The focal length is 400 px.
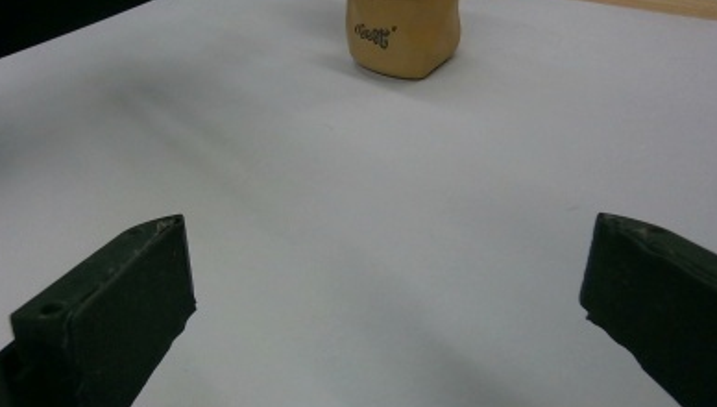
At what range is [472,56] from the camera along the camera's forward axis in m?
0.303

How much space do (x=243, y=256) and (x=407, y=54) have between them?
0.174 metres

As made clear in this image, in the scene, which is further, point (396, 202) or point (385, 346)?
point (396, 202)

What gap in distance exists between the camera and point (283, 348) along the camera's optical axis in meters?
0.160

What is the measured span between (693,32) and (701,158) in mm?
143

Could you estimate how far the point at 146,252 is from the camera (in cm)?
7.0

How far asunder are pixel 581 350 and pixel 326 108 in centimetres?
20.9

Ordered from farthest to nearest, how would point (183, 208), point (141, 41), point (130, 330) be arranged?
point (141, 41)
point (183, 208)
point (130, 330)

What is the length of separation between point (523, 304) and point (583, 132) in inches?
4.66

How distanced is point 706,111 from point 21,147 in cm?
46.3

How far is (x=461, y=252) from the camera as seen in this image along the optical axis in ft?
0.592

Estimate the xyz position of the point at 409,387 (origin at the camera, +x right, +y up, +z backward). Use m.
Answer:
(0.018, -0.065, -0.143)

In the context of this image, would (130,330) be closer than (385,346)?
Yes

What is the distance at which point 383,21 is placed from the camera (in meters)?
0.264

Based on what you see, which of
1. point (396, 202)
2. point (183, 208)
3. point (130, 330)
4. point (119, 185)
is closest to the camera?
point (130, 330)

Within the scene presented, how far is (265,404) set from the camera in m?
0.146

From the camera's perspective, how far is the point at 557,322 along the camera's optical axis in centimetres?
15.2

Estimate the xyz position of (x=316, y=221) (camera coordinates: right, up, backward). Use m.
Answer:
(-0.021, -0.009, -0.207)

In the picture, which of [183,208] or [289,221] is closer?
[289,221]

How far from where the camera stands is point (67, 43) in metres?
0.473

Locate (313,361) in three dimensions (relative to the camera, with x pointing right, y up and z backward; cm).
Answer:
(-1.8, -6.1, -15.5)

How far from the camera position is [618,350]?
0.141m

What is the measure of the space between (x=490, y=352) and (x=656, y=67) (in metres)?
0.227
